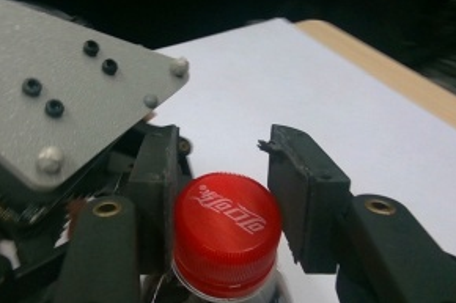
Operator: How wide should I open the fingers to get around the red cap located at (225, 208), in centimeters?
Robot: 2.9 centimeters
